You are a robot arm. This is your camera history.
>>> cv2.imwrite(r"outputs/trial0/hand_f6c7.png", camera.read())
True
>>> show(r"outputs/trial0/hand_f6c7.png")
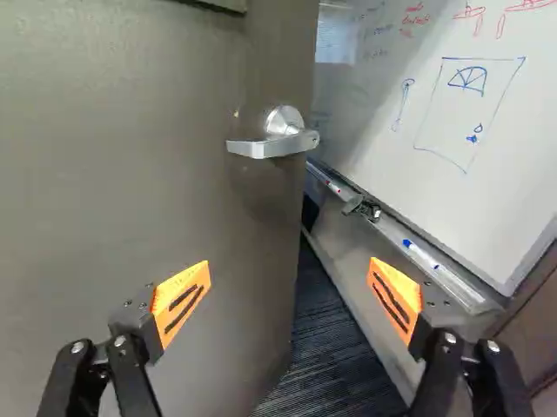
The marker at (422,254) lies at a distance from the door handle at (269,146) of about 562 mm.
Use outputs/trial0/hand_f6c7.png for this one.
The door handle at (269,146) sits 280 mm from the camera.
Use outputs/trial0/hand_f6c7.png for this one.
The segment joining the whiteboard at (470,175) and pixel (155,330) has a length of 652 mm.
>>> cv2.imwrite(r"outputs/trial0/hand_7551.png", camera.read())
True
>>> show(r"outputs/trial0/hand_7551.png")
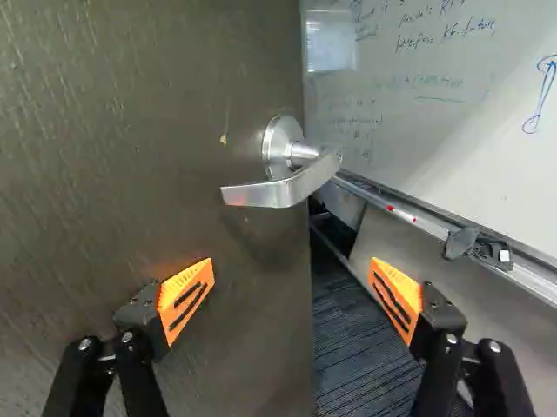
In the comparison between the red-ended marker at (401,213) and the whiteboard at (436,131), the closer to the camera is the whiteboard.
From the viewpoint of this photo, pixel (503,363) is 88 mm away.
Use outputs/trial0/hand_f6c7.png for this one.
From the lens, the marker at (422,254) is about 595 mm away.
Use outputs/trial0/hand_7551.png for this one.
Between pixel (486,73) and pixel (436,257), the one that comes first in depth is pixel (486,73).
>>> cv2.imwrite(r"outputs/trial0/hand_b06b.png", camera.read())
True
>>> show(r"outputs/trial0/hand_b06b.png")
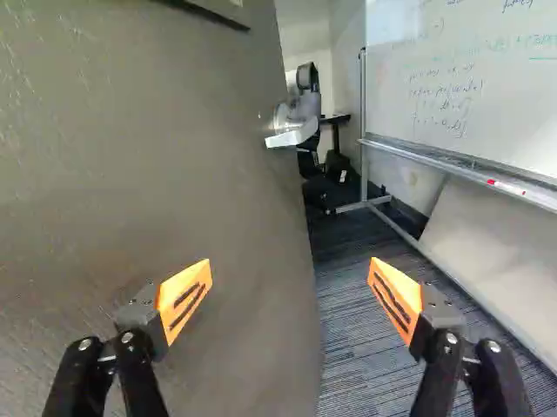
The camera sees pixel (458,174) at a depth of 835 mm.
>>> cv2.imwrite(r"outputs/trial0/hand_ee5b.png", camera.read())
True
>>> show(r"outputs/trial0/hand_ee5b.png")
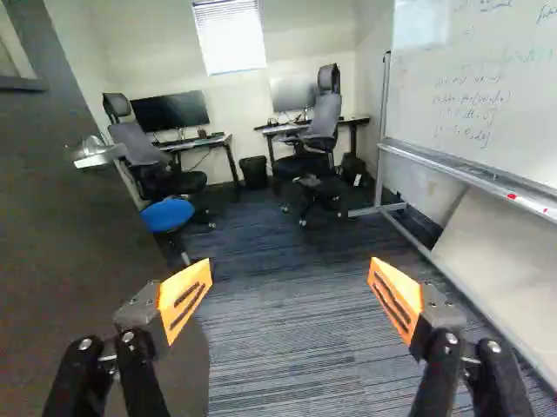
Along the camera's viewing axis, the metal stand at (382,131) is 1532 mm out.
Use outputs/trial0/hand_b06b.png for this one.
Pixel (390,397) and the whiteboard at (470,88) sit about 1211 mm from each other.
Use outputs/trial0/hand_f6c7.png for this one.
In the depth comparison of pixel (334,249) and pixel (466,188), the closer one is pixel (466,188).
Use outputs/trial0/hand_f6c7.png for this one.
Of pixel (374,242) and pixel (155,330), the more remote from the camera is pixel (374,242).
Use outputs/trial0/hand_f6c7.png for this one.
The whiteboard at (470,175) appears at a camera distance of 484 mm.
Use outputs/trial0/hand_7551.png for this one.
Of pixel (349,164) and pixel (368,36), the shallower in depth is pixel (368,36).
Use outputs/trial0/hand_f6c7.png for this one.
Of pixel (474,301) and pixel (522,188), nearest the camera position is pixel (522,188).
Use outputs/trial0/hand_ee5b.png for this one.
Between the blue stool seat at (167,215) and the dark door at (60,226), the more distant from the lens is the blue stool seat.
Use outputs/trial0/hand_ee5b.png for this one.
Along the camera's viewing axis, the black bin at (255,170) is 2766 mm out.
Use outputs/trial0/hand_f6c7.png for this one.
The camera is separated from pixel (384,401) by 823 mm.
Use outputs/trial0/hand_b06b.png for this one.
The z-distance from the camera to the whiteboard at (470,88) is 752 mm.
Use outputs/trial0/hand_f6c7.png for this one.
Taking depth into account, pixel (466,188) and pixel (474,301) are 265 mm apart.
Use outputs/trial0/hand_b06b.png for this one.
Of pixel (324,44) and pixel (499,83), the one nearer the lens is pixel (499,83).
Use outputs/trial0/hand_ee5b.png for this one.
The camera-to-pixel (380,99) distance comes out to 2061 mm.
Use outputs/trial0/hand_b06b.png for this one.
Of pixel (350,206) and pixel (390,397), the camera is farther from pixel (350,206).
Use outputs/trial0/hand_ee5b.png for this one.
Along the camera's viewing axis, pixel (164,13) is 2128 mm out.
